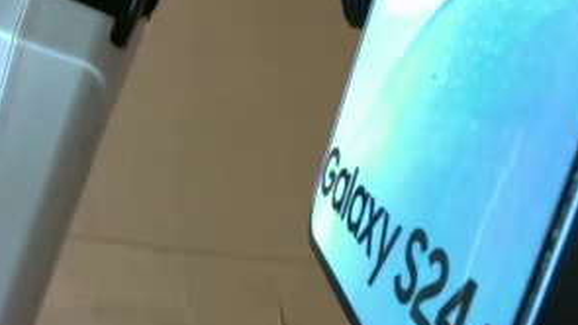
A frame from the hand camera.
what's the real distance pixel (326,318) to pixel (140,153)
34.5 centimeters.
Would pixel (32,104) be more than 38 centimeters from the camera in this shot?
Nope.
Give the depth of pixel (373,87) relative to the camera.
10.3 centimeters.
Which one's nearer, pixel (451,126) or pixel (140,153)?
Pixel (451,126).
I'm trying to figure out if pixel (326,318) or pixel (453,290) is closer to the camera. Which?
Pixel (453,290).
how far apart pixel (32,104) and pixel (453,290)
17.8 centimeters.
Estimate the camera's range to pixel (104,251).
86.7 centimeters.
